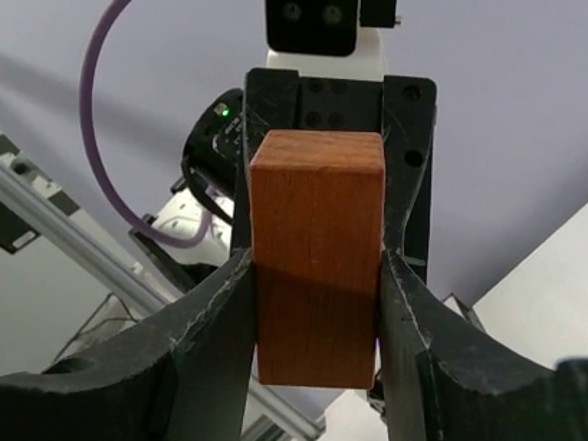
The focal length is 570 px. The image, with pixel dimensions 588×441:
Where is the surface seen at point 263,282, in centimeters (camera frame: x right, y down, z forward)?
(-0.7, 1.5, 14.4)

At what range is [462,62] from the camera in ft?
2.41

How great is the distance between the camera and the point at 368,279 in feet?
0.46

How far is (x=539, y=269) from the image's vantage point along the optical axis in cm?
71.1

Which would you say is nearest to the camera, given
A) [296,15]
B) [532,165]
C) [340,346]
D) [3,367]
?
[340,346]

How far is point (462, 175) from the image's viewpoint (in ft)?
2.55

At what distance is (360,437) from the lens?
764 mm

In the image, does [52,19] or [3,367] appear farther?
[3,367]

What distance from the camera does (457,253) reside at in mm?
810

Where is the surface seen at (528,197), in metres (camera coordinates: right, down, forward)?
(0.334, -0.032, 0.779)

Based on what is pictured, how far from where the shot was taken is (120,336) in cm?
9.3

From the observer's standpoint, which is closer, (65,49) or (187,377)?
(187,377)

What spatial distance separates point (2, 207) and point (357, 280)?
2.753 ft

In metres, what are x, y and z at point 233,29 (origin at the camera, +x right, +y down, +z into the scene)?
(-0.079, -0.250, 0.735)

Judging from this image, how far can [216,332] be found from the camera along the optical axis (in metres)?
0.10

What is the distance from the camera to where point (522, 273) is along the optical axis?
0.74 meters

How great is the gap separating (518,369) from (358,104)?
7.26 inches

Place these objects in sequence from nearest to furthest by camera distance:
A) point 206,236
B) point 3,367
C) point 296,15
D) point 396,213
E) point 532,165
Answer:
point 396,213 < point 296,15 < point 206,236 < point 532,165 < point 3,367

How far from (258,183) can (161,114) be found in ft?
2.22

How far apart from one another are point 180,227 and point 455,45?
0.45 metres

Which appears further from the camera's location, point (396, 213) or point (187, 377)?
point (396, 213)

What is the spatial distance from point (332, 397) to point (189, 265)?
455 millimetres

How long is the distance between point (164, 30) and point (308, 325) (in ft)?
2.22
